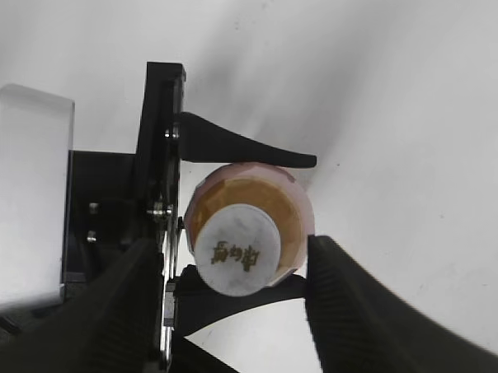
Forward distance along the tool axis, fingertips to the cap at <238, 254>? 0.011 meters
